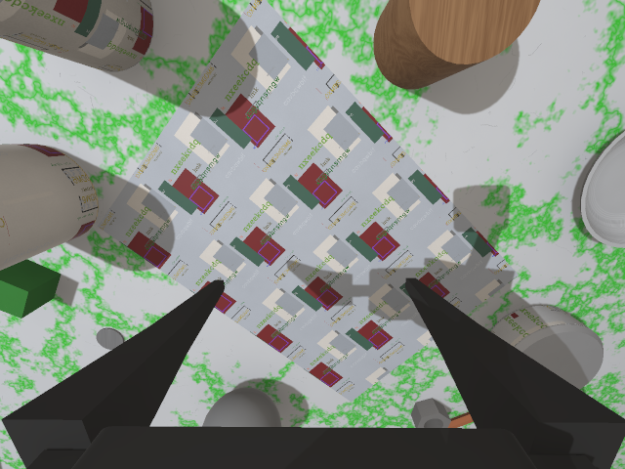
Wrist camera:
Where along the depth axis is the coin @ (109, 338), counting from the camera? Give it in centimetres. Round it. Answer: approx. 25 centimeters
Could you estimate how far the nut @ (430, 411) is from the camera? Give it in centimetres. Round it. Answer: approx. 28 centimeters
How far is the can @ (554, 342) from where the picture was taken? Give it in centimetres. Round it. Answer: approx. 22 centimeters
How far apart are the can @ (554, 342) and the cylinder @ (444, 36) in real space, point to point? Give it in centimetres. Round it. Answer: approx. 25 centimeters
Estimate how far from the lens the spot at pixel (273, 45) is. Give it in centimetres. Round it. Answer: approx. 18 centimeters
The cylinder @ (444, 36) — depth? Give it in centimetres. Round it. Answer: approx. 12 centimeters
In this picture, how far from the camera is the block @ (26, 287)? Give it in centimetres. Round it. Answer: approx. 21 centimeters
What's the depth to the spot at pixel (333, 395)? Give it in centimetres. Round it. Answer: approx. 29 centimeters
